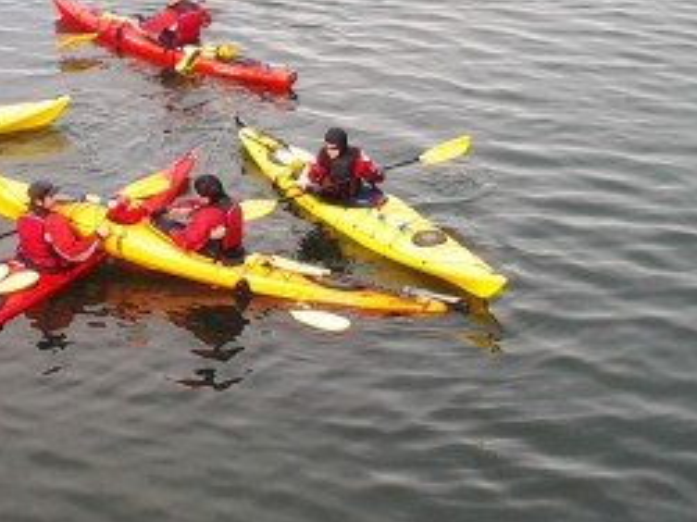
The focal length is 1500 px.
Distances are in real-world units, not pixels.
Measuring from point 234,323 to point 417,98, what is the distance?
25.7ft

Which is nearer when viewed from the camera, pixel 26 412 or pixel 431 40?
pixel 26 412

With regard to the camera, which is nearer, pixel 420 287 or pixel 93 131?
pixel 420 287

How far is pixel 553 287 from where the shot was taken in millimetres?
18830

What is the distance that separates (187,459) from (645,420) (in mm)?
4850

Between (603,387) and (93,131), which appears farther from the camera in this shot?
(93,131)

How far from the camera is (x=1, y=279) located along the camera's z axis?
1847 cm

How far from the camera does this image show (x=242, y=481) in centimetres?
1534

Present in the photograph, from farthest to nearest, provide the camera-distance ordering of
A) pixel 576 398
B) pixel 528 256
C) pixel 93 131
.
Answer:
pixel 93 131, pixel 528 256, pixel 576 398

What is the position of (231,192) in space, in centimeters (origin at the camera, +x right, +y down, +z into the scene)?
(-174, -102, 2227)

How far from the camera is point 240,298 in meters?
18.9

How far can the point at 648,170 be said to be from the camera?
2198 cm

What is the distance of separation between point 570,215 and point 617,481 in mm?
6178

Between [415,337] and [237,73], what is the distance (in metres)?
9.29

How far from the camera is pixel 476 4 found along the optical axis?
96.2 feet

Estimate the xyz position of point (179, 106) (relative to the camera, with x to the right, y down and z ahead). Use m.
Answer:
(-2.94, -2.68, 25.80)

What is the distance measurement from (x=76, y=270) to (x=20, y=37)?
1099cm

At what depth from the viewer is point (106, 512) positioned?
14835 millimetres

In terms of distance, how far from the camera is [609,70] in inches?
1018

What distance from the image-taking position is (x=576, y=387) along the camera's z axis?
1677 centimetres

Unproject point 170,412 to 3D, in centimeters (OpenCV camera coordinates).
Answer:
(-197, 167, 1657)

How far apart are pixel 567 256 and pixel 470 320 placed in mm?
2136

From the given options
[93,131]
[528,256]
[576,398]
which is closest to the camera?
[576,398]
